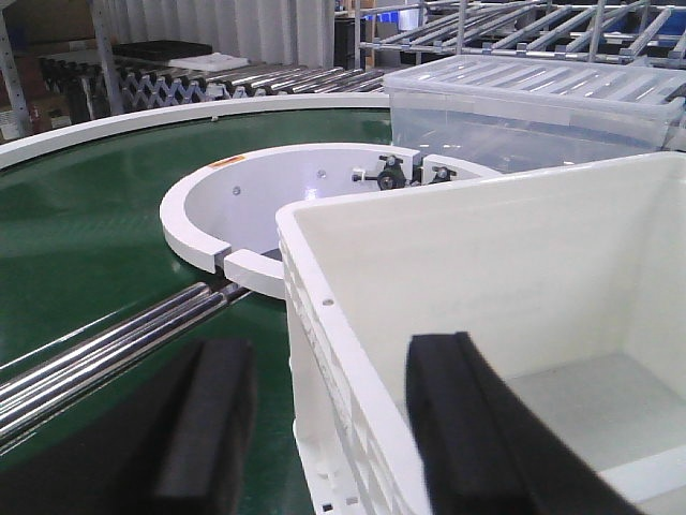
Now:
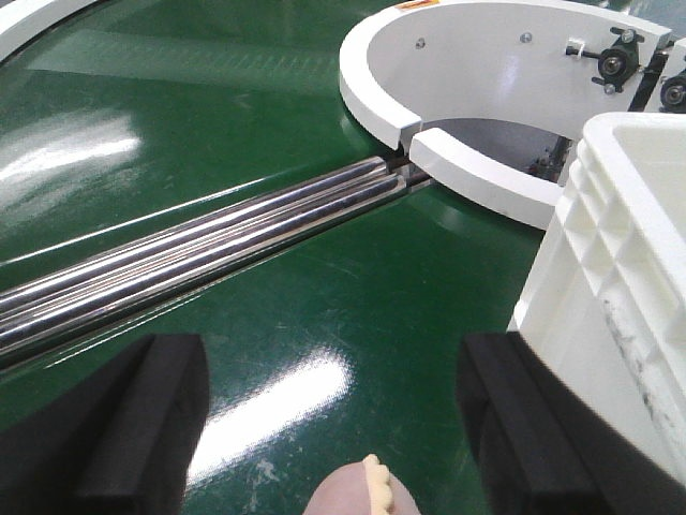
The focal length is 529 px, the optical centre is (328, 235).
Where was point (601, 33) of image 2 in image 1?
[375, 161]
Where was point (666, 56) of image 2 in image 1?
[421, 169]
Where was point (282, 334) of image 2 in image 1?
hidden
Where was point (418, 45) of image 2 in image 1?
[234, 192]
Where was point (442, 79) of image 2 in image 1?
[263, 216]
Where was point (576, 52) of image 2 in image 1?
[360, 178]
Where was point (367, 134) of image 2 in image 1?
[191, 266]
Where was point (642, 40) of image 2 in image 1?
[402, 161]
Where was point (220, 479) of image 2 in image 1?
out of view
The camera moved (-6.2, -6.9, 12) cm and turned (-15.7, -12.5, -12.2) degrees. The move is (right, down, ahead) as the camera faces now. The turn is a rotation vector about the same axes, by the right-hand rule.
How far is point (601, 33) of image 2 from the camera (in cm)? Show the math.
Same point in image 1: (375, 161)
Lens distortion: small
Corrected for the turn = (375, 161) rotated by (15.7, 12.5, 12.2) degrees = (538, 23)
Shift in x = 538 - 601 = -63 px
Pixels from centre = 538 - 328 = 210 px
Depth = (focal length * move right - pixels from centre * move ahead) / shift = (529 * (-6.2) - 210 * 12) / (-63) = (-3279.8 - 2520) / (-63) = -5799.8 / (-63) = 92.1 cm
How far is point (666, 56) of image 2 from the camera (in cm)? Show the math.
Same point in image 1: (421, 169)
Lens distortion: small
Corrected for the turn = (421, 169) rotated by (15.7, 12.5, 12.2) degrees = (590, 41)
Shift in x = 590 - 666 = -76 px
Pixels from centre = 590 - 328 = 262 px
Depth = (focal length * move right - pixels from centre * move ahead) / shift = (529 * (-6.2) - 262 * 12) / (-76) = (-3279.8 - 3144) / (-76) = -6423.8 / (-76) = 84.5 cm
